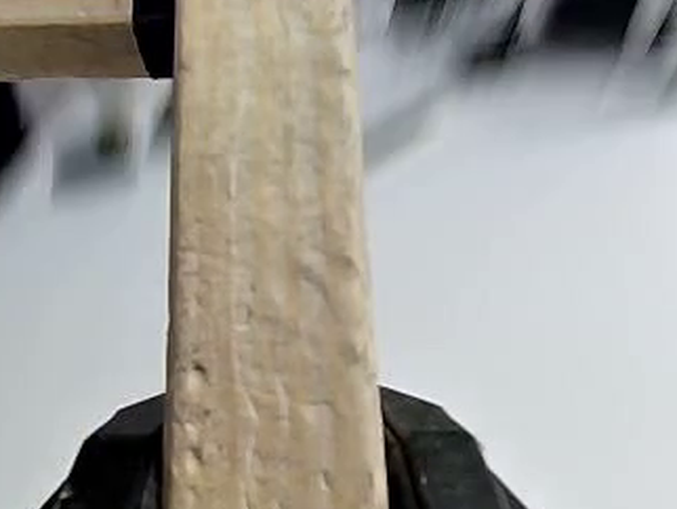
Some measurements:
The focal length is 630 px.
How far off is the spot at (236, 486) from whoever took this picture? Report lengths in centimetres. around 6.0 centimetres
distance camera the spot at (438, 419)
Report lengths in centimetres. around 7.5 centimetres
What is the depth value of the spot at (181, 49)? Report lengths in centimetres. around 8.5 centimetres
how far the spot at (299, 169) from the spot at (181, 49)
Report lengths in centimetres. around 2.4 centimetres
